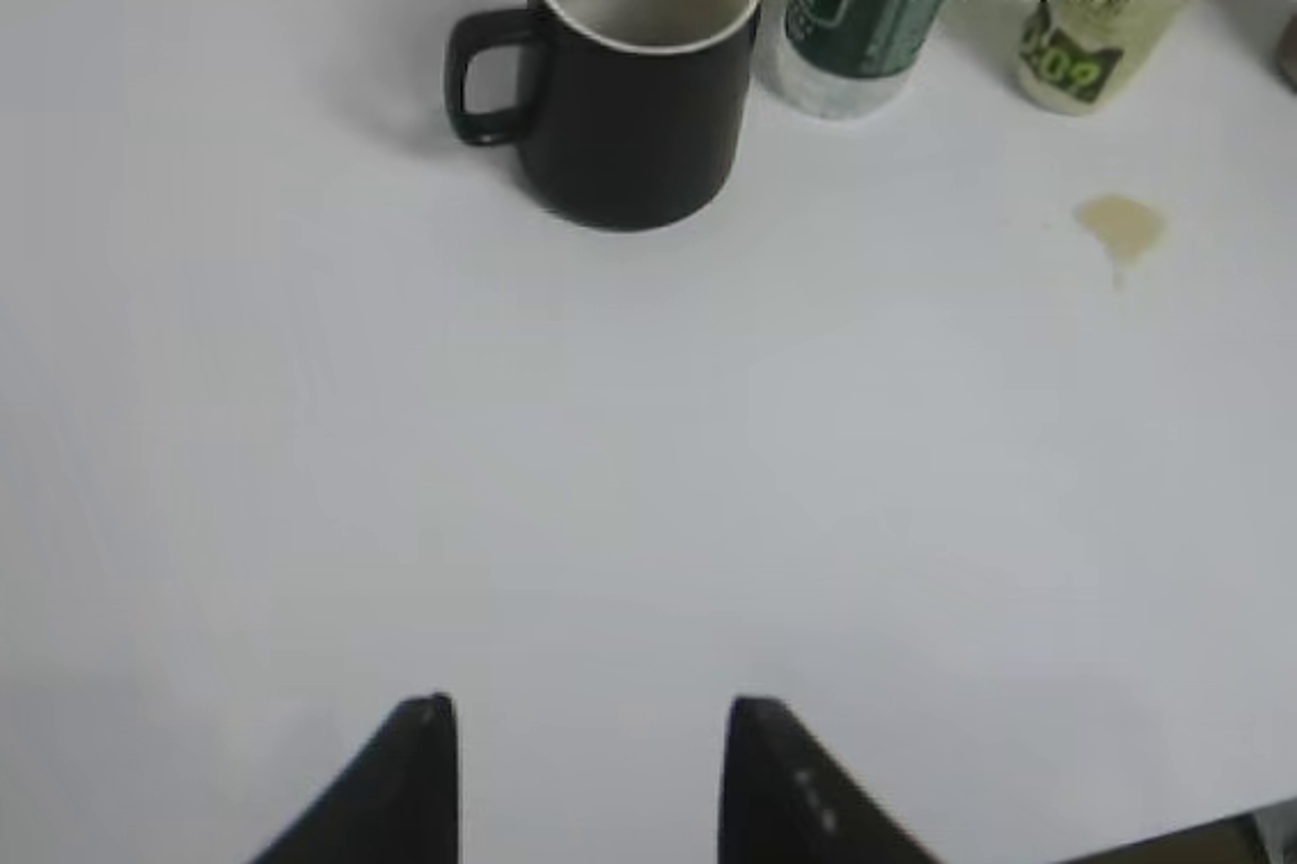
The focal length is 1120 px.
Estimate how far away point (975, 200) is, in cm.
46.2
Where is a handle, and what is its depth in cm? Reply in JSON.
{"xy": [480, 33], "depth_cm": 39.8}
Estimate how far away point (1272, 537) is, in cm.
39.6
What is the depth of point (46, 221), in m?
0.427
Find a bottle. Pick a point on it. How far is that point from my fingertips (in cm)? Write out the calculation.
Where the fingertips would meet: pixel (584, 774), depth ≈ 12.0 cm
Bottle: pixel (851, 33), depth ≈ 44.4 cm
Forward = object depth − fingertip depth = 44.4 − 12.0 = 32.4 cm
Right of the fingertips ≈ 11.0 cm
Down from the fingertips ≈ -20.6 cm
Total distance = √(forward² + right² + down²) = √(32.4² + 11.0² + (-20.6)²) = 39.9 cm
